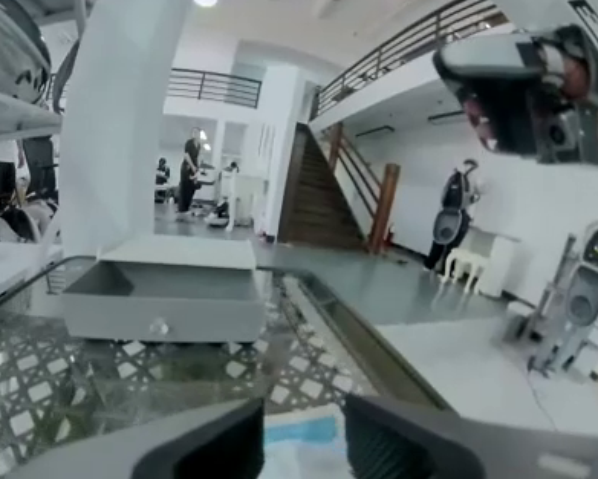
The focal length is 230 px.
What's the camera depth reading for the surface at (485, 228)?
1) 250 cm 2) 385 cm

1

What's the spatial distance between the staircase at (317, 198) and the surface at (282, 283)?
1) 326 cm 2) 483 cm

1

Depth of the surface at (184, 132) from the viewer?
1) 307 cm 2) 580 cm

2

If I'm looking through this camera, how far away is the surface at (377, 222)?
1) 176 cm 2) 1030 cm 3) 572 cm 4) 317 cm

4

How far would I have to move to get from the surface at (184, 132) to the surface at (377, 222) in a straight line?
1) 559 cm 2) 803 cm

1

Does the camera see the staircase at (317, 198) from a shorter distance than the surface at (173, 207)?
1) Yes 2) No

1

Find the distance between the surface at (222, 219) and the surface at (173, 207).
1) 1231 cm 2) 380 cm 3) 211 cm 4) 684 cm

3

